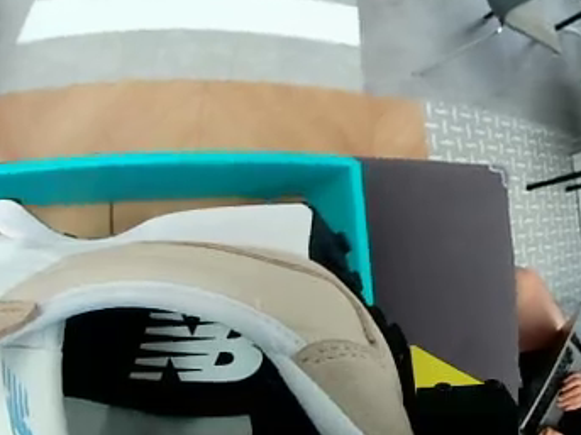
(1) At what distance from the camera does the teal shoebox at x=337, y=188 appear? No need to be exact.
Solution: Approximately 11 inches.
(2) Range to the surface at x=346, y=210? No need to be exact.
Solution: Approximately 11 inches.
(3) How distant is the surface at x=346, y=210 from the teal shoebox at x=337, y=188? No need to be exact.
Solution: Approximately 1 inch.
(4) Looking at this photo, what's the depth of the surface at x=563, y=385? No need to be exact.
Solution: Approximately 25 inches.
(5) What is the distance between the camera and the surface at x=431, y=273? No need to be exact.
Solution: Approximately 17 inches.
(6) Checking: how far is the surface at x=431, y=273 from the surface at x=563, y=385? No need to be exact.
Solution: Approximately 26 inches.
